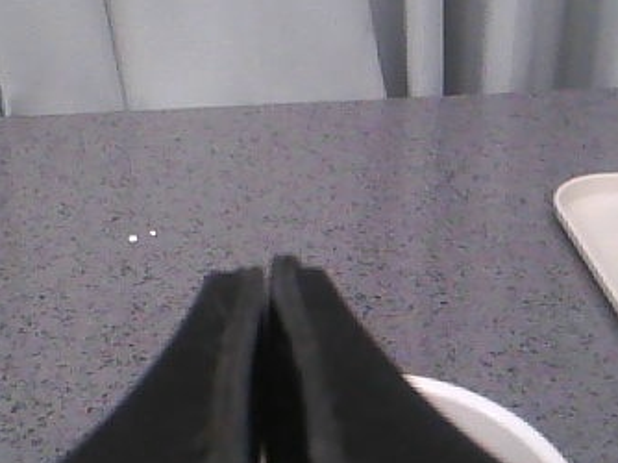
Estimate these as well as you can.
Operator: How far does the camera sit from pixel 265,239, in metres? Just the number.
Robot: 0.496
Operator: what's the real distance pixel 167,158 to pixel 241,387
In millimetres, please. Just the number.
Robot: 505
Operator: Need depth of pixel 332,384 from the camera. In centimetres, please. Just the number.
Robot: 8.9
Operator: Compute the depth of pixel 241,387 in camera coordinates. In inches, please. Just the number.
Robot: 3.6
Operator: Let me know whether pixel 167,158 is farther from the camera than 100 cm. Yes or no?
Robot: No
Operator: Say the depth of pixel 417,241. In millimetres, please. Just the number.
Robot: 492
